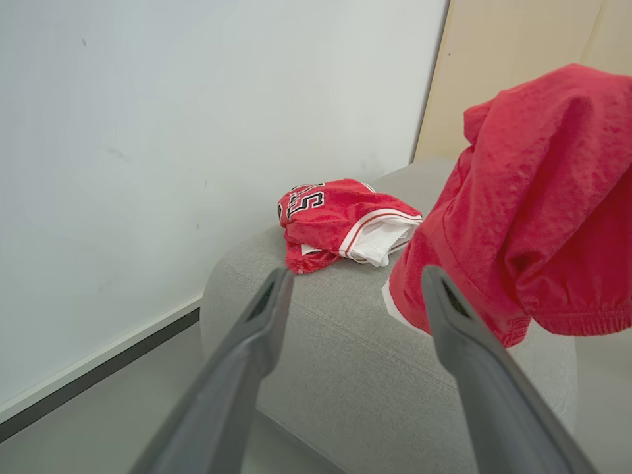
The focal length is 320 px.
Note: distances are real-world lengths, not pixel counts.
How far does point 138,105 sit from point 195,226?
26.5 cm

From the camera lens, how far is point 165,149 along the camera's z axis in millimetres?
626

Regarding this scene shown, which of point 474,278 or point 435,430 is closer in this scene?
point 474,278

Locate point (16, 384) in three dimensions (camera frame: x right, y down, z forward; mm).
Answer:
(-497, 246, 547)

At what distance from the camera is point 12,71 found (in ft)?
1.40

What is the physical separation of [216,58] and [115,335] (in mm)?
582

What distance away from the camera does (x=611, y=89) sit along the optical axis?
152 mm

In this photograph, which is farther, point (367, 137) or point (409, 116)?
point (409, 116)

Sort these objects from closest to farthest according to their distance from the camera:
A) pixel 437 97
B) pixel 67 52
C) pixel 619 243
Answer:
pixel 619 243
pixel 67 52
pixel 437 97

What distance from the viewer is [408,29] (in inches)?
45.59

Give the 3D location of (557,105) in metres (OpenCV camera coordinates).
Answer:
(0.133, -0.073, 0.163)

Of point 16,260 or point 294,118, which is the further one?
point 294,118

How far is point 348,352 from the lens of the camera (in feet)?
1.28

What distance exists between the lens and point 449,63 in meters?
1.29

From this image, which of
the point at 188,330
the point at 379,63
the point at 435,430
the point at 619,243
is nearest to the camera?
the point at 619,243

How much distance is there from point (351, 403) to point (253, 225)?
59.3 cm

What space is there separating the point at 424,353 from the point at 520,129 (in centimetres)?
27.3

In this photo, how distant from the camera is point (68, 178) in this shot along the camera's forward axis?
1.701ft

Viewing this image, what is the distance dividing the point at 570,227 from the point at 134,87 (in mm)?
625

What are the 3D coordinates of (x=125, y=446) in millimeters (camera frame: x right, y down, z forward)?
(-330, 363, 558)

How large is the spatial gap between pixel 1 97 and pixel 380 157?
1161 millimetres

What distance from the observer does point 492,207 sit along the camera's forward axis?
187 mm

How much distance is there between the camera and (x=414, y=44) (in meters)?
1.23
